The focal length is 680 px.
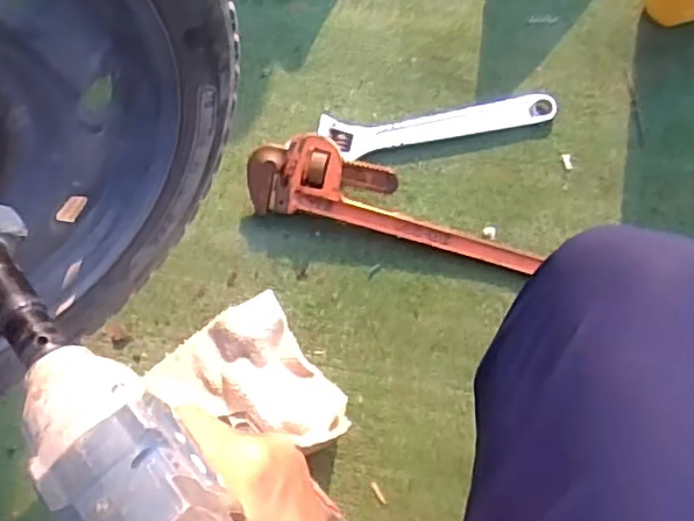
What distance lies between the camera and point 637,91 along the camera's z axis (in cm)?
74.2

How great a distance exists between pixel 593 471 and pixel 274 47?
0.569 meters

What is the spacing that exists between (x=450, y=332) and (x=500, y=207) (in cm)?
14.1

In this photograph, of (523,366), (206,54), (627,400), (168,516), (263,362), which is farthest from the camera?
(263,362)

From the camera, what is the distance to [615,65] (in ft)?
2.463

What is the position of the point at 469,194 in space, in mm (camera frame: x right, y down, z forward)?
(128, -69, 713)

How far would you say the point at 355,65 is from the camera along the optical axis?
74.8cm

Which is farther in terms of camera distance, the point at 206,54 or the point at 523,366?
the point at 206,54

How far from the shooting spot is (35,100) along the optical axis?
419 mm

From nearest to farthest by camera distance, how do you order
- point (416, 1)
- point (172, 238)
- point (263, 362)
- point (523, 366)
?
point (523, 366), point (172, 238), point (263, 362), point (416, 1)

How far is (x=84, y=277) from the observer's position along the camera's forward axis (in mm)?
523

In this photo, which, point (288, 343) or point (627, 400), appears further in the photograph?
point (288, 343)

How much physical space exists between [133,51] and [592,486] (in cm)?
37.2

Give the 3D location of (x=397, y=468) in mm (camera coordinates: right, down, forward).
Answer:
(49, 201, 662)

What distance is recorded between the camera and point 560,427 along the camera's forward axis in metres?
0.365

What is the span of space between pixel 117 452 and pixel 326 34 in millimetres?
595

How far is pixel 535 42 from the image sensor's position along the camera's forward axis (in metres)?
0.754

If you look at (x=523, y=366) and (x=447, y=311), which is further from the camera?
(x=447, y=311)

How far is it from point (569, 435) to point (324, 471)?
351mm

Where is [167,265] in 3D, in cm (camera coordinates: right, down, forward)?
(-18.5, 0.5, 70.5)

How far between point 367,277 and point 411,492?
214mm

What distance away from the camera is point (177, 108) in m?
0.475

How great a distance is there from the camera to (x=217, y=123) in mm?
504
